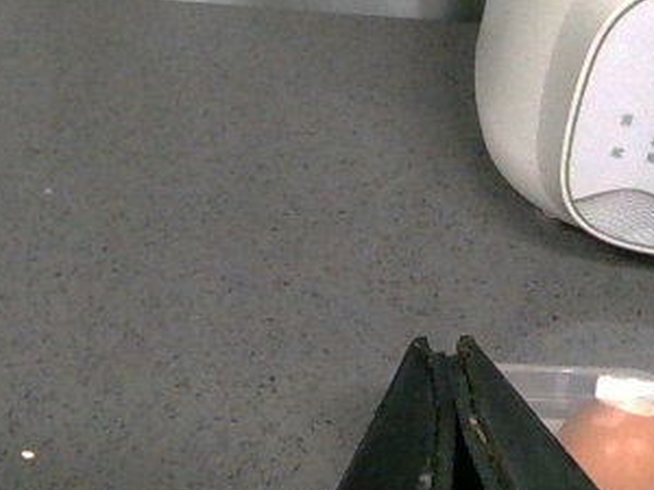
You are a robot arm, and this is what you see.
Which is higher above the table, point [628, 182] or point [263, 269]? It's point [628, 182].
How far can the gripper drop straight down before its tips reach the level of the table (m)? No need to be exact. The drop is 0.19 meters.
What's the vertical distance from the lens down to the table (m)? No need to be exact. It's 0.27 meters up.
